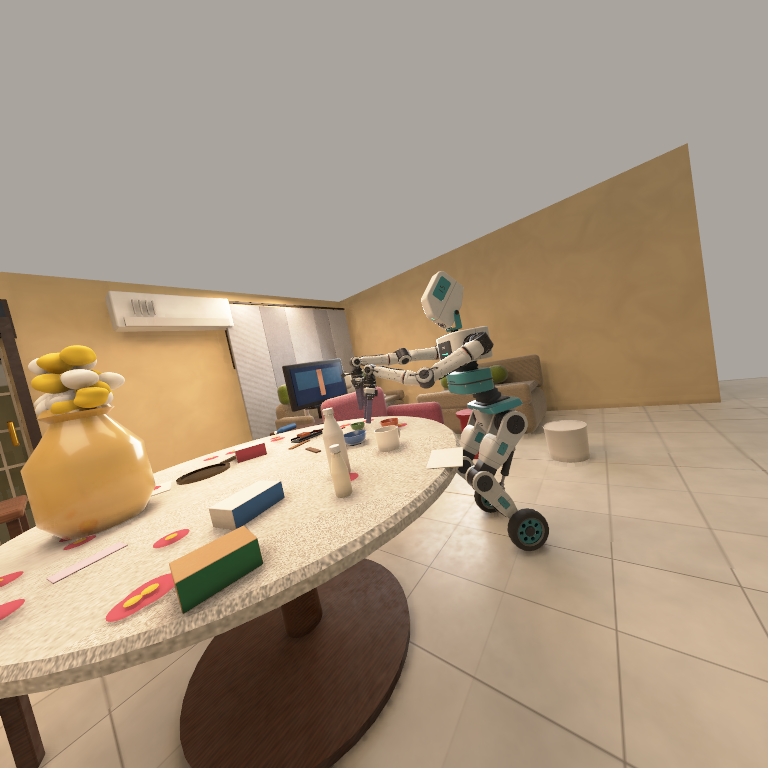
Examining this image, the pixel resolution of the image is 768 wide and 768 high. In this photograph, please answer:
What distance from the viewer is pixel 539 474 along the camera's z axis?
7.177 ft

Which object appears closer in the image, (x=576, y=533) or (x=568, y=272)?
(x=576, y=533)

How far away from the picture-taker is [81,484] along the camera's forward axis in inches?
29.39

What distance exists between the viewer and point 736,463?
181.2cm

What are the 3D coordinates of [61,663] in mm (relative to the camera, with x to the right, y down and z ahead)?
(-439, 380, 374)

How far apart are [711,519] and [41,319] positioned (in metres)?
5.491

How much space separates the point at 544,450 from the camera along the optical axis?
2625mm

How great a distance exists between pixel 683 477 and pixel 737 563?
81.5 cm

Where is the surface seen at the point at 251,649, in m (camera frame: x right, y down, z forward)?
(-0.540, 1.082, 1.120)

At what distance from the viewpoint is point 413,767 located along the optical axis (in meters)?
0.745

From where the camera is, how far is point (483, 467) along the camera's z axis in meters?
1.427

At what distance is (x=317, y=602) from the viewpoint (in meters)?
1.170

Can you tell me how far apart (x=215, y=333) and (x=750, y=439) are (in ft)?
18.787

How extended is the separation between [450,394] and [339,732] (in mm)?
3062

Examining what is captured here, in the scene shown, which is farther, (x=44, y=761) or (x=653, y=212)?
(x=653, y=212)

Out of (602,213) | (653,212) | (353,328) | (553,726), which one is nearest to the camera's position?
(553,726)

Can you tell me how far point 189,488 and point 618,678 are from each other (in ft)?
5.086

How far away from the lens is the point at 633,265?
3.175 meters

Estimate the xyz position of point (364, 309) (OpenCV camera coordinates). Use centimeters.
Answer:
(-40.4, -154.2, 569.0)

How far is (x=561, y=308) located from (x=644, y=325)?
87.4cm

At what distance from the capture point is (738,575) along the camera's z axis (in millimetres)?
1082

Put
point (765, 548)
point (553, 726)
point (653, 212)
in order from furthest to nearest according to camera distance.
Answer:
point (653, 212) → point (765, 548) → point (553, 726)

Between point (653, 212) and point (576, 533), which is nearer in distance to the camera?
point (576, 533)
